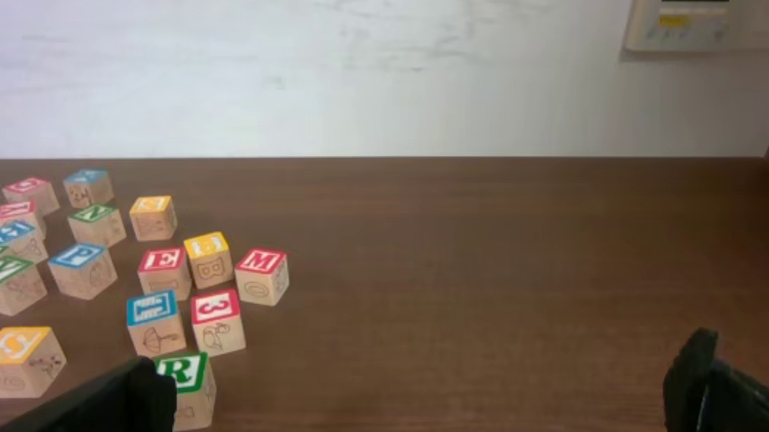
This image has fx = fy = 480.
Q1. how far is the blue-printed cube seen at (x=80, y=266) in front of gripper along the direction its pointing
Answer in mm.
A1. 239 millimetres.

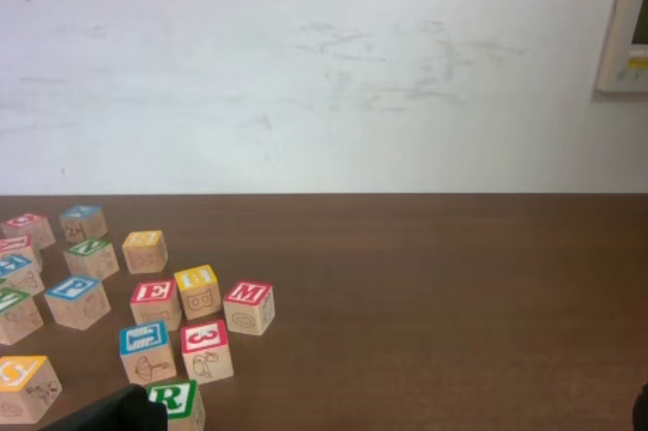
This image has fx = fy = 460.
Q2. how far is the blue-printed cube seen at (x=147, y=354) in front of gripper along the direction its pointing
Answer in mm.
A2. 180 millimetres.

